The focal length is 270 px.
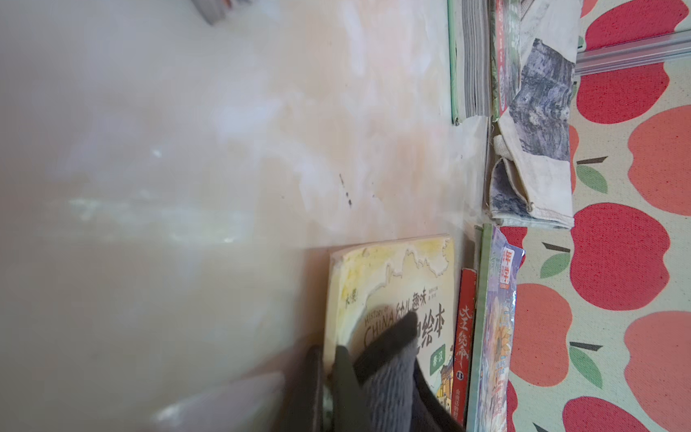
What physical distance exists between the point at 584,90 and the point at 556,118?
0.745ft

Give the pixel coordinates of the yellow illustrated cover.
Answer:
[398,283]

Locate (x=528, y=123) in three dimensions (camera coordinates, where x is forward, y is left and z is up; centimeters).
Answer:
(44.5, -28.5, 13.8)

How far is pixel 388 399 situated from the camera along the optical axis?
9.8 cm

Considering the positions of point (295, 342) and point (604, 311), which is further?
point (604, 311)

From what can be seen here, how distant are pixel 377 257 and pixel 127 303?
8.6 centimetres

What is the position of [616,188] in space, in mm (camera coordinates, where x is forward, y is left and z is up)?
(569, -526, 53)

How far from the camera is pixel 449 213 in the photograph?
0.248 m

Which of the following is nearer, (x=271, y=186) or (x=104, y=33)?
(x=104, y=33)

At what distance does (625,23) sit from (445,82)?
22.82 inches

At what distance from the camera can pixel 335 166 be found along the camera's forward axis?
103 mm

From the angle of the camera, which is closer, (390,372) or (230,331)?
(230,331)

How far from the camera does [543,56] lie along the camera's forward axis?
0.427 m

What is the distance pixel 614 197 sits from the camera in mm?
570

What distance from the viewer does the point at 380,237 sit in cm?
13.8

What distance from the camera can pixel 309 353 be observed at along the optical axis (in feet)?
0.289

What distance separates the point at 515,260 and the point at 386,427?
0.401 m

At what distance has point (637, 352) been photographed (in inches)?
20.92
